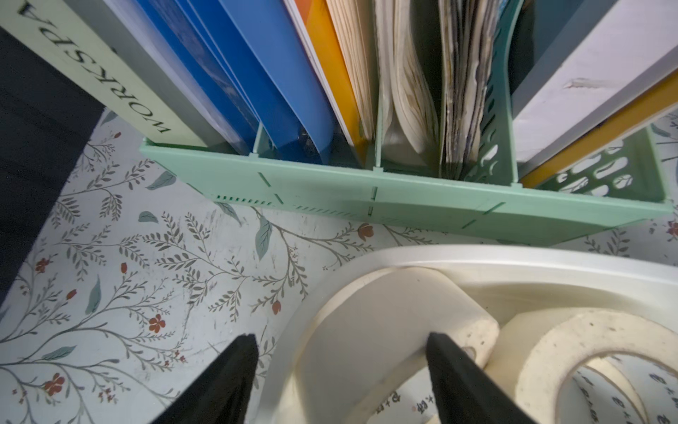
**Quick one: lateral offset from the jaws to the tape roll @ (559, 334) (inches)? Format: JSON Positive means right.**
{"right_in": 4.6}

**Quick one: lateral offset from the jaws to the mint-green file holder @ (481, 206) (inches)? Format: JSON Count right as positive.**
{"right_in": 3.8}

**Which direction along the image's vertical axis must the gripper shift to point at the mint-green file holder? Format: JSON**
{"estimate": "up"}

